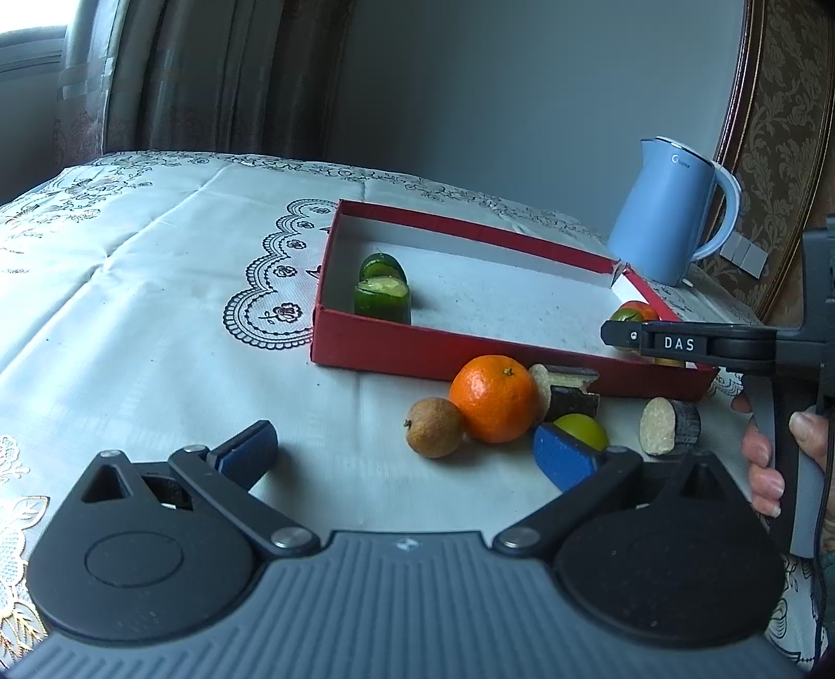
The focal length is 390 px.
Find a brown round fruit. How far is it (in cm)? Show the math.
Location: (434, 427)
Opposite edges: (435, 397), (435, 459)
Span in the image = 459 − 397 = 62 px
True span ≈ 2.7 cm
Distance from the camera = focal length × true span / span in the image = 390 × 2.7 / 62 = 17.0 cm
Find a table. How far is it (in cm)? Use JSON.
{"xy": [157, 324], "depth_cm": 18.9}
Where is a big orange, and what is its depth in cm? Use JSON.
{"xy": [493, 398], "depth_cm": 16.7}
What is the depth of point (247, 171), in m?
0.47
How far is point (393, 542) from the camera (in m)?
0.06
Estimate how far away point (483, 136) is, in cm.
109.4
